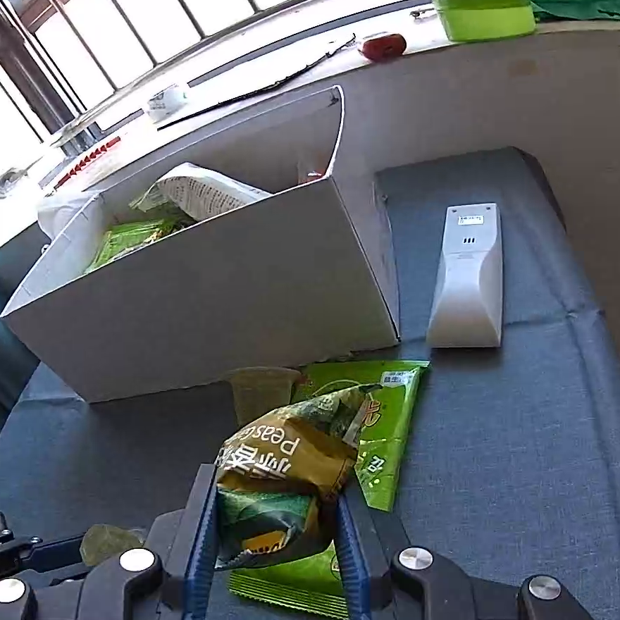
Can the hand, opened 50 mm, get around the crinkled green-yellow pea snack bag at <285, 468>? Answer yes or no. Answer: Yes
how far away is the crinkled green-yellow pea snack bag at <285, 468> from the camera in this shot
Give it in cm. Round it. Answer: 10 cm
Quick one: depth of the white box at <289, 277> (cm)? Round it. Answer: 23 cm
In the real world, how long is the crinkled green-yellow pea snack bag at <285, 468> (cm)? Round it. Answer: 5 cm
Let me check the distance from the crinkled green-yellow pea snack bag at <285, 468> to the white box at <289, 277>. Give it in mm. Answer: 150 mm
